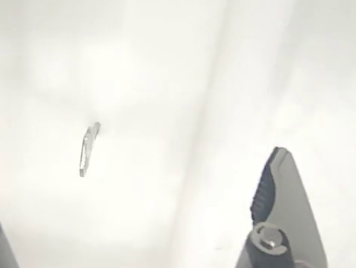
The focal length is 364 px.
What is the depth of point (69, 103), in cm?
21.6
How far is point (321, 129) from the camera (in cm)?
23.1
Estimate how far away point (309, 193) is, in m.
0.252
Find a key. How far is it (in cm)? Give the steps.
Position in the image: (87, 148)
Opposite edges: (79, 174), (94, 122)
Size in pixels = sqrt((94 - 79)^2 + (174 - 122)^2) = 54 px
Real size ≈ 3.5 cm
Depth = focal length * real size / size in pixels = 364 * 3.5 / 54 = 23.6 cm
